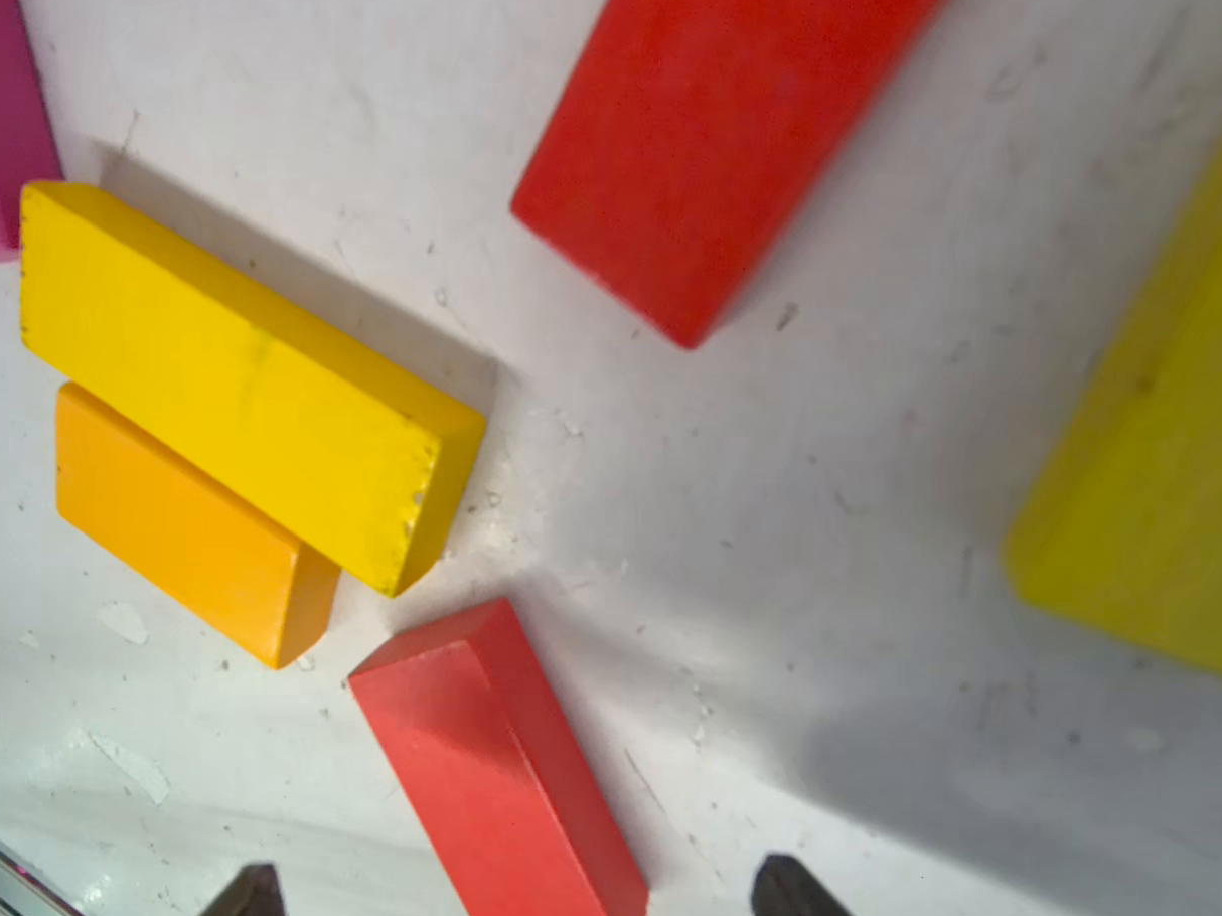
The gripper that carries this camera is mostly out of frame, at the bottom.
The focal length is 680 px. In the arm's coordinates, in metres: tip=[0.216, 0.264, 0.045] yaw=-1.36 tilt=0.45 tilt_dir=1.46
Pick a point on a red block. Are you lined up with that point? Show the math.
Red block: at (501, 779)
Where the gripper would land: (572, 794)
Gap right in the picture ≈ -0.012 m
Gap up in the picture ≈ 0.002 m
Picture right, in the arm's axes = (cos(yaw), sin(yaw)) = (cos(-1.36), sin(-1.36)) = (0.209, -0.978)
Picture up, in the arm's axes = (-sin(yaw), cos(yaw)) = (0.978, 0.209)
Move = gap right × picture right + gap up × picture up = -0.012 × (0.209, -0.978) + 0.002 × (0.978, 0.209) = (-0.001, 0.012) m
Goal = tip + move = (0.216, 0.264) + (-0.001, 0.012) = (0.215, 0.276) m
Length of the move = √((-0.001)² + 0.012²) = 0.012 m
Lined up (within 0.02 m)? 0.012 < 0.02, so yes
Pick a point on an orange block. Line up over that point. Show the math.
Orange block: at (184, 527)
Where the gripper would land: (572, 794)
Gap right in the picture ≈ -0.075 m
Gap up in the picture ≈ 0.035 m
Picture right, in the arm's axes = (cos(yaw), sin(yaw)) = (cos(-1.36), sin(-1.36)) = (0.209, -0.978)
Picture up, in the arm's axes = (-sin(yaw), cos(yaw)) = (0.978, 0.209)
Move = gap right × picture right + gap up × picture up = -0.075 × (0.209, -0.978) + 0.035 × (0.978, 0.209) = (0.019, 0.081) m
Goal = tip + move = (0.216, 0.264) + (0.019, 0.081) = (0.235, 0.345) m
Length of the move = √(0.019² + 0.081²) = 0.083 m
Lined up to begin with (within 0.02 m)? 0.083 ≥ 0.02, so no
